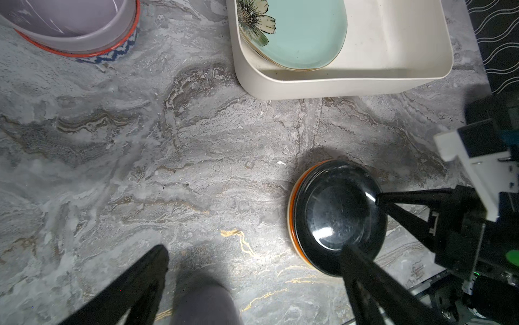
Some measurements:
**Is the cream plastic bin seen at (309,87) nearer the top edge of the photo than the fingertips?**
yes

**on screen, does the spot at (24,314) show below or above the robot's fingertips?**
below

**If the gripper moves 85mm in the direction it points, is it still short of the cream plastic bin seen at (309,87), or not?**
yes

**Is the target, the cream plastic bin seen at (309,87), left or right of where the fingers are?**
right

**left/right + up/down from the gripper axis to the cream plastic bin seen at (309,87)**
73mm to the right and 52mm up

